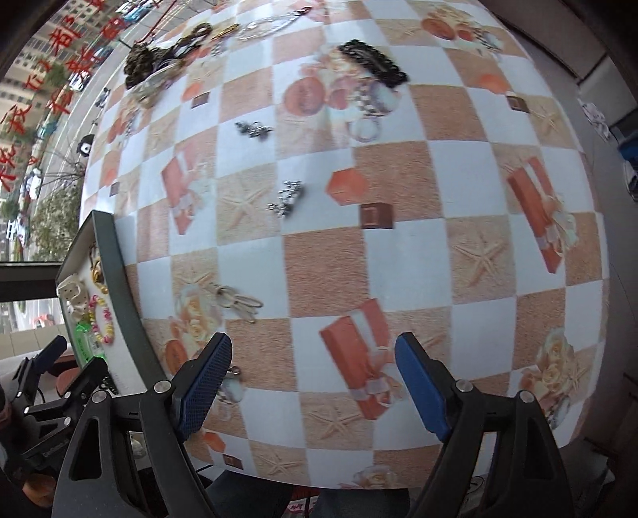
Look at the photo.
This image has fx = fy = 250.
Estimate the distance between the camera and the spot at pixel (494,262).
Looks like 153 mm.
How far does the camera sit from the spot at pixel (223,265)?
The depth is 208 mm.
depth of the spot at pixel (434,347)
About 167 mm from the camera.
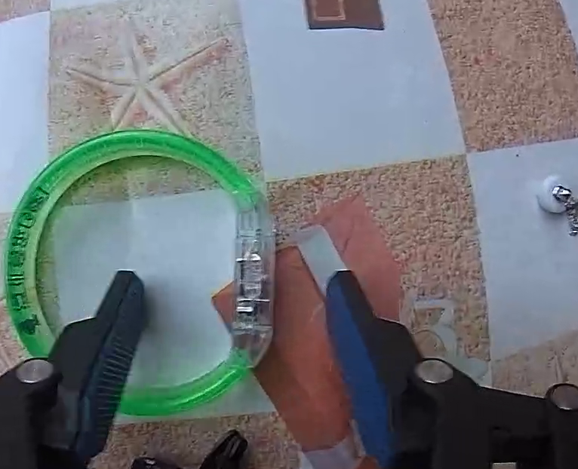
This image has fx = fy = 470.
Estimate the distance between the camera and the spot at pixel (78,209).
Looks like 124 mm.
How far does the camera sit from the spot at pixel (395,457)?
The depth is 71 mm.
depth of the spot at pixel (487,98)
About 140 mm from the camera.
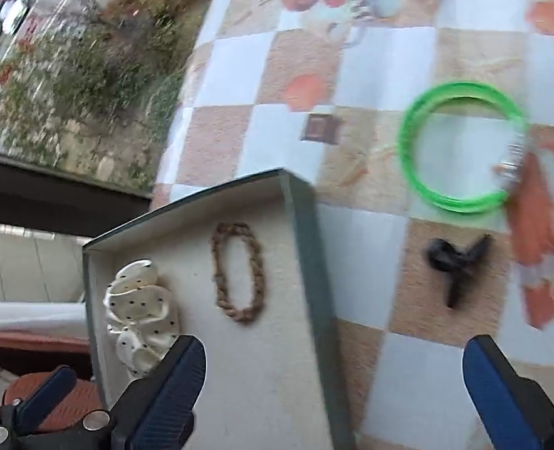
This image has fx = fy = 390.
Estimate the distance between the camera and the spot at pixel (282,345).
Looks like 234 mm.
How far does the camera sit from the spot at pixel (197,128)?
The depth is 305 mm.
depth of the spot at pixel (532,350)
About 162 mm from the camera.
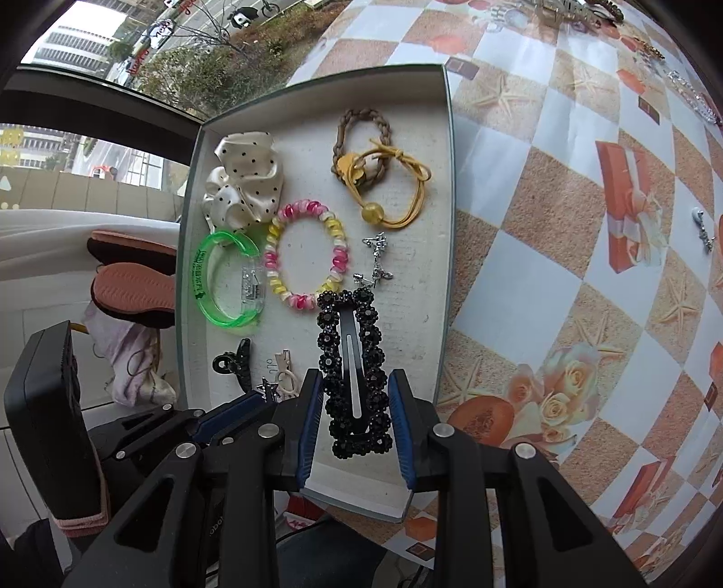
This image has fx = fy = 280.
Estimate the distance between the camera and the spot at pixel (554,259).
Looks like 133 mm.
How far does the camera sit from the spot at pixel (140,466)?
The depth is 109 mm.
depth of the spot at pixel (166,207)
About 2350 mm from the camera.
